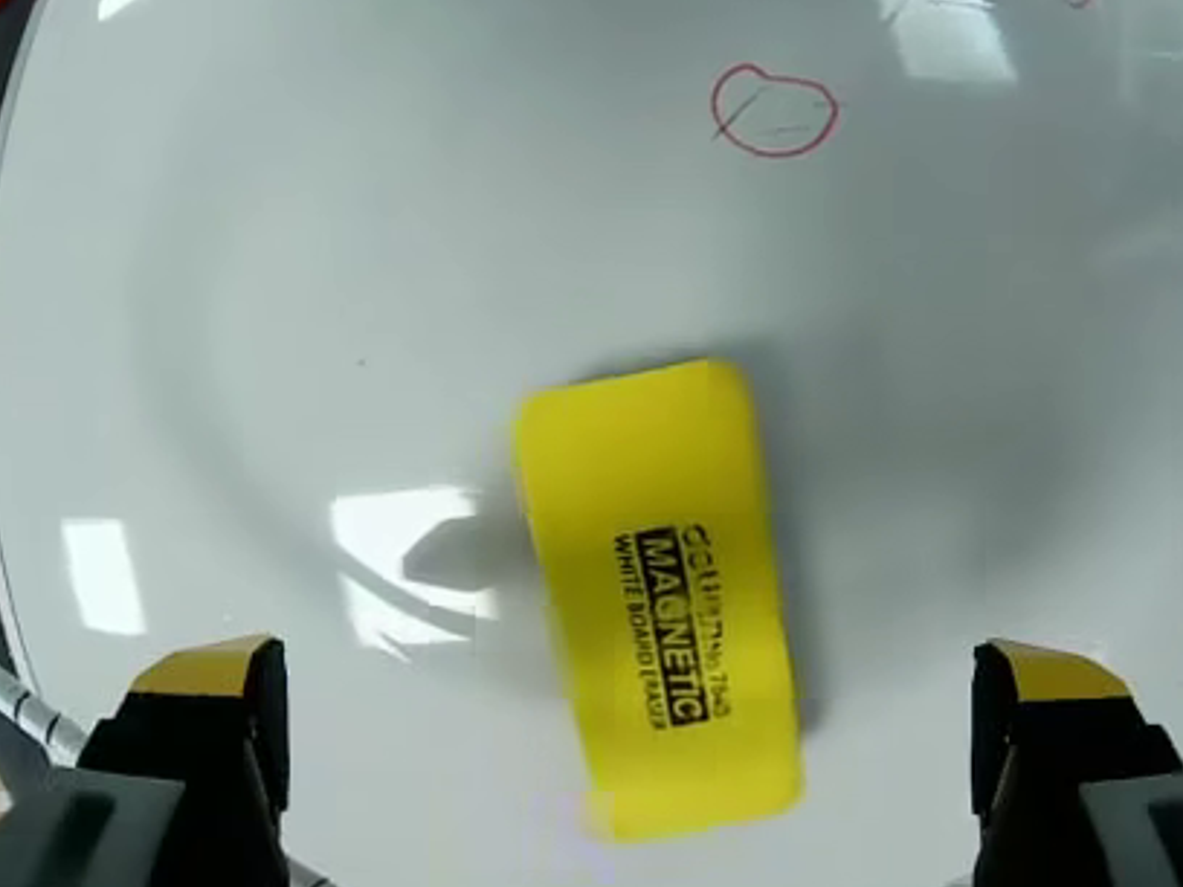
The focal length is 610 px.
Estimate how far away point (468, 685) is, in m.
0.146
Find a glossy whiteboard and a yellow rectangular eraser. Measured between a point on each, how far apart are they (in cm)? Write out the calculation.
Glossy whiteboard: pixel (819, 42), depth ≈ 15.1 cm
Yellow rectangular eraser: pixel (645, 482), depth ≈ 12.2 cm
Offset across the image ≈ 13.0 cm
Depth offset = 15.1 - 12.2 = 2.9 cm
Total distance = √(offset across the image² + depth offset²) = √(13.0² + 2.9²) = 13.3 cm
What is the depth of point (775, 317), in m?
0.148
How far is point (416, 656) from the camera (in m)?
0.147
